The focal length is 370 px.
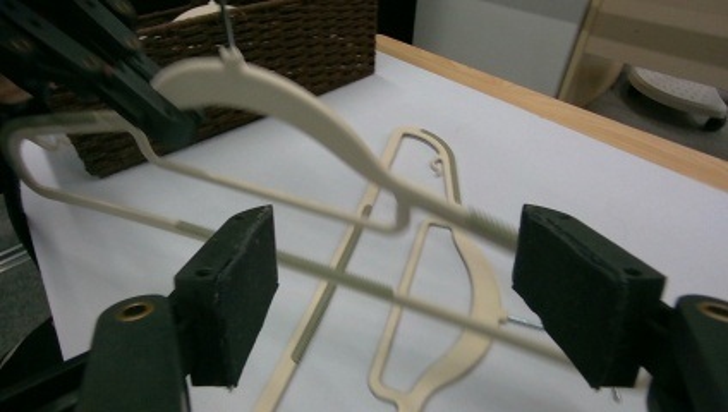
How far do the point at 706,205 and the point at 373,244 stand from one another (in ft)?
0.97

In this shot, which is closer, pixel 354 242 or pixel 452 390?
pixel 452 390

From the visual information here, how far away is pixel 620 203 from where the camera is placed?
0.33 m

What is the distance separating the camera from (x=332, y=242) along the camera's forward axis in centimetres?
30.7

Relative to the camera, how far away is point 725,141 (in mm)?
1427

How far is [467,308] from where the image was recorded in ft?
0.85

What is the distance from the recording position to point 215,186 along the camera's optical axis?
1.192 ft

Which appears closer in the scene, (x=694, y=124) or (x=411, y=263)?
(x=411, y=263)

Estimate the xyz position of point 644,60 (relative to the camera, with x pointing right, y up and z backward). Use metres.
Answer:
(0.915, 0.471, -1.204)

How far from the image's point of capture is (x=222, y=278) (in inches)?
2.73

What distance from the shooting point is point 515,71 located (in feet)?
4.94

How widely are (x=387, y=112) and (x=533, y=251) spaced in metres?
0.39

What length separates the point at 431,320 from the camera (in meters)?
0.26

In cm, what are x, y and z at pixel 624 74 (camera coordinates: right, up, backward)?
(130.4, 65.5, -185.1)

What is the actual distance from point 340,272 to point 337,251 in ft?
0.08

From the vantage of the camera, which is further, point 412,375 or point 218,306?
point 412,375

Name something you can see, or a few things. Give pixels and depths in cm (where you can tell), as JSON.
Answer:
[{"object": "raised hanger", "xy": [284, 96]}, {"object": "flat hanger", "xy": [481, 292]}, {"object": "sheet", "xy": [512, 153], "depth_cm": 39.0}]

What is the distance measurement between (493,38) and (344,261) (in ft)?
4.95
